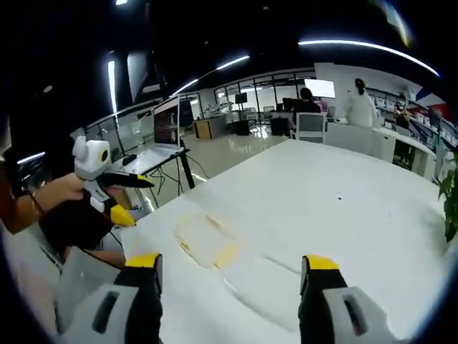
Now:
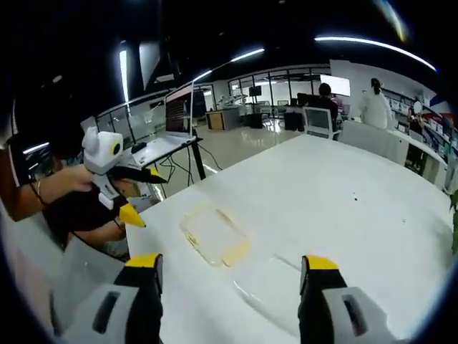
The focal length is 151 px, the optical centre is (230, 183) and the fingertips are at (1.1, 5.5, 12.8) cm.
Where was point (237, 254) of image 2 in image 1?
[227, 256]
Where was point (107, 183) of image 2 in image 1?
[98, 188]
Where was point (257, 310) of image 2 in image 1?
[254, 311]
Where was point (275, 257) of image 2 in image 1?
[264, 257]
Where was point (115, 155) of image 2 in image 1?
[103, 162]
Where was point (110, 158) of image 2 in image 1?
[99, 164]
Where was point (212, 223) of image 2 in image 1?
[202, 230]
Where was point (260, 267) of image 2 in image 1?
[250, 268]
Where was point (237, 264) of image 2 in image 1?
[227, 265]
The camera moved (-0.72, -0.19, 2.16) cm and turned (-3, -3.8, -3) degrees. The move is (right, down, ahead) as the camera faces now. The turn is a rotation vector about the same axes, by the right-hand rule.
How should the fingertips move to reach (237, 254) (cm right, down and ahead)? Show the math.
Same point in image 1: (227, 256)
Lens distortion: small
Corrected for the turn = (227, 256) rotated by (3, 3.8, 3) degrees = (233, 246)
Shift in y = 246 − 254 = -8 px, too small to triangulate
Estimated depth ≈ 28.8 cm
Right of the camera ≈ 1.5 cm
Down from the camera ≈ 14.7 cm
Offset = (right, down, depth) − fingertips = (1.5, 14.7, 28.8) − (1.1, 5.5, 12.8) = (0.4, 9.2, 16.0) cm
Between the fingers? no
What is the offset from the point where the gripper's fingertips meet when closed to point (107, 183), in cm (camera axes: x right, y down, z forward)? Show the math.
Same point in image 1: (98, 188)
Lens distortion: too large to triangulate
Estimated depth ≈ 19.9 cm
Right of the camera ≈ -21.4 cm
Down from the camera ≈ 0.1 cm
Offset = (right, down, depth) − fingertips = (-21.4, 0.1, 19.9) − (1.1, 5.5, 12.8) = (-22.5, -5.4, 7.1) cm
Between the fingers? no
